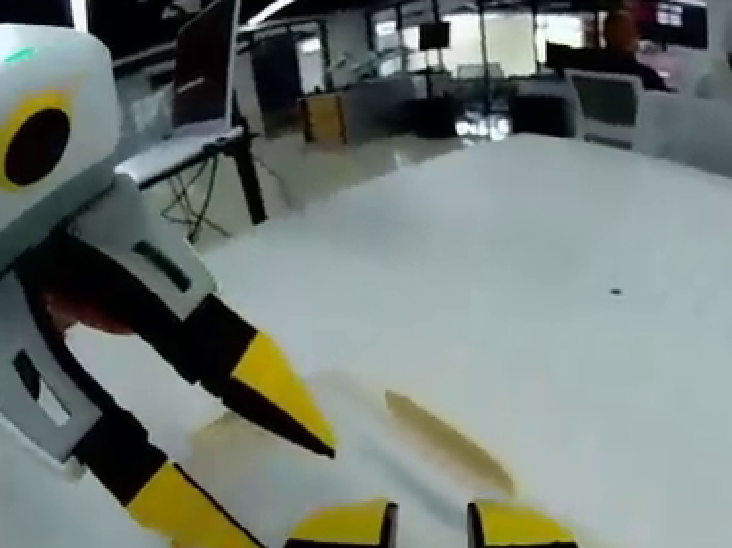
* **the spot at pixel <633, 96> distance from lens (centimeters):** 150.1
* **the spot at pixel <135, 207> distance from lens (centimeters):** 13.8
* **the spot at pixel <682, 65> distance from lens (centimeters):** 203.2
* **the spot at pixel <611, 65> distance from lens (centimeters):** 159.3
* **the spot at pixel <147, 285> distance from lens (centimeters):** 12.7
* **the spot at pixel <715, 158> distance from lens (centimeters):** 62.3
